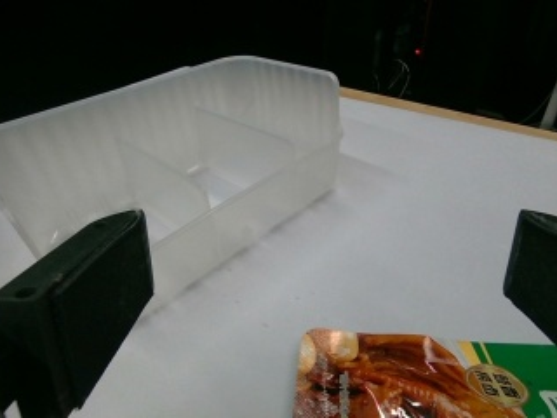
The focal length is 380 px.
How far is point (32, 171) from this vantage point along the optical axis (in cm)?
27.3

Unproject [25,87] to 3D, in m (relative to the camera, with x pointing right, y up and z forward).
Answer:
(-0.671, 0.322, 1.025)

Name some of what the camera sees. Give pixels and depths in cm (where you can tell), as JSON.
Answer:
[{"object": "tray", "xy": [176, 157]}, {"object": "packet", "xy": [413, 373], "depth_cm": 17.9}]

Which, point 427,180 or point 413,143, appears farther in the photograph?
point 413,143

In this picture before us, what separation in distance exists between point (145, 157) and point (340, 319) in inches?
7.01

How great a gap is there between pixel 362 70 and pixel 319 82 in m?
1.424

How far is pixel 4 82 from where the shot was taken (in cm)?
98.8

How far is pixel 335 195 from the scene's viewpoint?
0.320 m

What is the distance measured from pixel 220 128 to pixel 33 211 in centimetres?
15.5

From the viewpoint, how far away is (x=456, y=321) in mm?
211

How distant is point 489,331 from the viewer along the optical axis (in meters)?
0.204

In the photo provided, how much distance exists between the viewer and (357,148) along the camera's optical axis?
1.266ft

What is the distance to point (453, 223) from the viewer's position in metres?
0.279

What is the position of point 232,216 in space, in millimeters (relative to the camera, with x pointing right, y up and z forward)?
(-29, -5, 244)

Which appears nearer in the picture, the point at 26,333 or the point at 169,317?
the point at 26,333

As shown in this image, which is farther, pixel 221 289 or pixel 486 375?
pixel 221 289

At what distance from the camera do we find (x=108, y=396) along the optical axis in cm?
19.5

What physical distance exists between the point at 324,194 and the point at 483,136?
19.7 cm
